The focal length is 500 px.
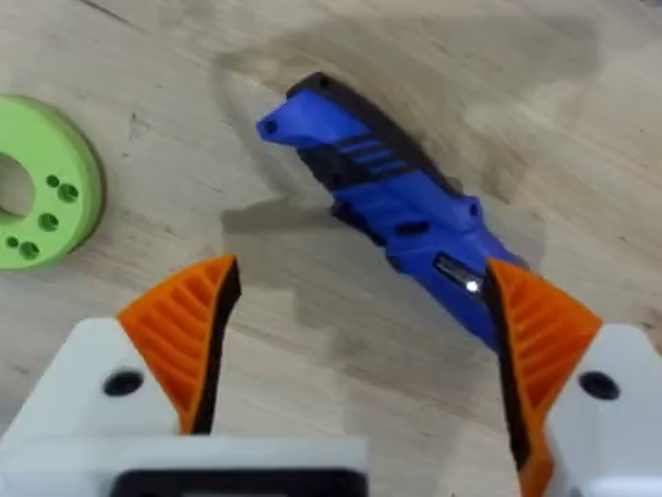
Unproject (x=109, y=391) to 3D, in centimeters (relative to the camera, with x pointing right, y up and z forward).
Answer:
(-5.5, -3.5, 12.8)

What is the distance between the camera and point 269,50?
25.2 cm

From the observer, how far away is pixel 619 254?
293mm

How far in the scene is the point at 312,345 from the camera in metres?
0.307

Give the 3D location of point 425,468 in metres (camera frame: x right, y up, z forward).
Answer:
(0.064, -0.149, 0.340)

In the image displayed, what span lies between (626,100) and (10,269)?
348mm

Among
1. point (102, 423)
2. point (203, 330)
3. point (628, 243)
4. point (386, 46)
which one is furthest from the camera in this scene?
point (628, 243)

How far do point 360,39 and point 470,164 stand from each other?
0.290 ft

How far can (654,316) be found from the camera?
30.7cm

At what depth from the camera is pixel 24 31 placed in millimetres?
247

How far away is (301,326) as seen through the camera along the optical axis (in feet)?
0.993

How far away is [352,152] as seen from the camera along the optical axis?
0.219m

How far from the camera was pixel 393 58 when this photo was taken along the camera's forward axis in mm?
254

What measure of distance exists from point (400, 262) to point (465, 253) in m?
0.032

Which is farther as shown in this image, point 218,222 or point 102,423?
point 218,222

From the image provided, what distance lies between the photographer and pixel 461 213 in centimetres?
22.6

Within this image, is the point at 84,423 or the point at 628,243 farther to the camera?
the point at 628,243

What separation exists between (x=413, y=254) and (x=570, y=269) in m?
0.117

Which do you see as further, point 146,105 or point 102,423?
point 146,105

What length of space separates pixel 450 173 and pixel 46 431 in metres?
0.221

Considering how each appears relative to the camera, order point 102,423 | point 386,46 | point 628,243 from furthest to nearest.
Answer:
point 628,243 > point 386,46 > point 102,423

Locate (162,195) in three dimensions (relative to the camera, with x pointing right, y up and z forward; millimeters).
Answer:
(-91, 29, 275)

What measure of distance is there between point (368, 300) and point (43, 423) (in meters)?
0.202
